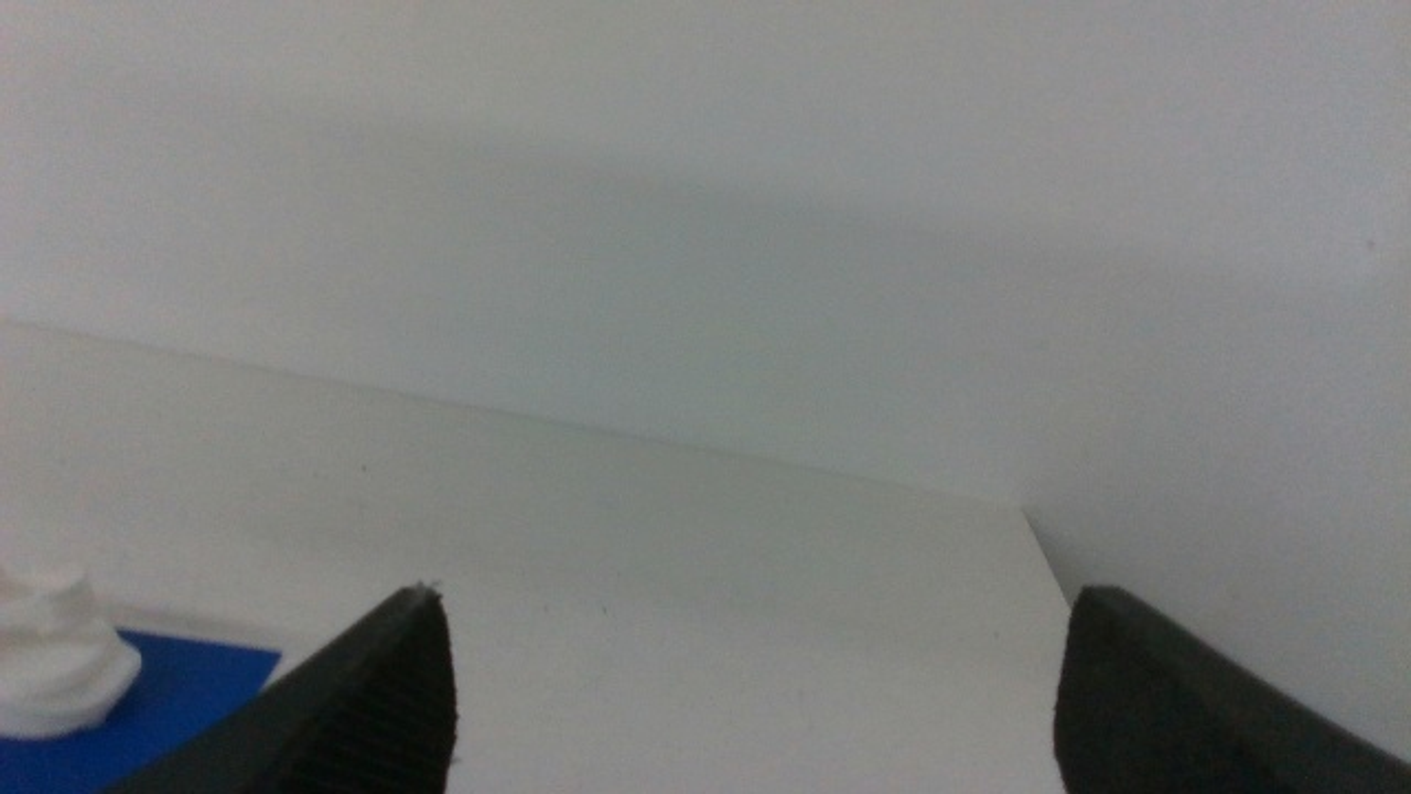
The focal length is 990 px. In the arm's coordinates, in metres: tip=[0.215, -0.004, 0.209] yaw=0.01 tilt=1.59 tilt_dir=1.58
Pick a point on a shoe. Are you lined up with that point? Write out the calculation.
Shoe: pixel (47, 647)
Where the gripper would land if lowered vertically: below the picture
Error right in the picture ≈ -0.211 m
Error up in the picture ≈ 0.194 m
Picture right, in the arm's axes = (cos(yaw), sin(yaw)) = (cos(0.01), sin(0.01)) = (1.000, 0.010)
Picture up, in the arm's axes = (-sin(yaw), cos(yaw)) = (-0.010, 1.000)
Move = error right · picture right + error up · picture up = -0.211 · (1.000, 0.010) + 0.194 · (-0.010, 1.000) = (-0.213, 0.192) m
New position = tip + move = (0.215, -0.004) + (-0.213, 0.192) = (0.002, 0.188) m
Distance to move = √((-0.213)² + 0.192²) = 0.287 m
Lined up (within 0.02 m)? 0.287 ≥ 0.02, so no
